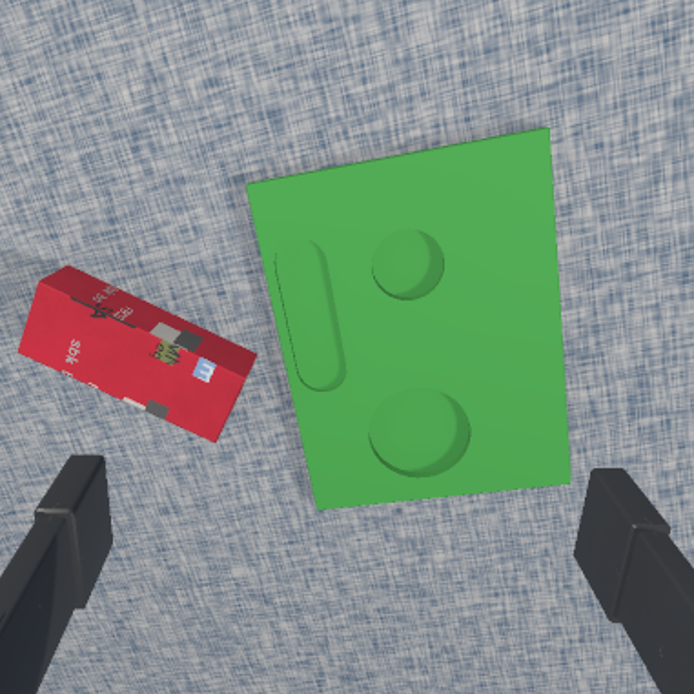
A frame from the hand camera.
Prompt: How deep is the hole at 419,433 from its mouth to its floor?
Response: 0.6 centimetres.

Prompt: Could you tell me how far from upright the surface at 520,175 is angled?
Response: 90 deg.

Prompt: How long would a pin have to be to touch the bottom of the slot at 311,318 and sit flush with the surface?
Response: 0.3 centimetres.

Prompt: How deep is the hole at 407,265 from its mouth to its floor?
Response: 0.6 centimetres.

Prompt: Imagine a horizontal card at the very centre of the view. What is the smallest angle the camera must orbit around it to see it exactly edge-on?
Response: 70 deg.

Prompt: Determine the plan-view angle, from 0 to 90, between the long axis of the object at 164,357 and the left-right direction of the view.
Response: 26 deg.

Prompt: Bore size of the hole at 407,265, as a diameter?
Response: 3.4 centimetres.

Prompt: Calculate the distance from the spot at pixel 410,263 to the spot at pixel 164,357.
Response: 12.4 centimetres.

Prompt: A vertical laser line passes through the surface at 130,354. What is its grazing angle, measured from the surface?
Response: 90 deg.

